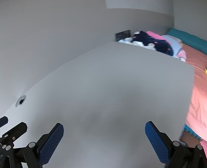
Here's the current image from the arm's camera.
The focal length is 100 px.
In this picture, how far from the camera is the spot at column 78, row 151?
Depth: 15.2 cm.
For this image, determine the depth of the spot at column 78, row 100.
It's 25.3 cm away.
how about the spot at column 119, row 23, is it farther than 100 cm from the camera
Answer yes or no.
no
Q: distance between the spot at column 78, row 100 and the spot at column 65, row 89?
About 7.5 cm.
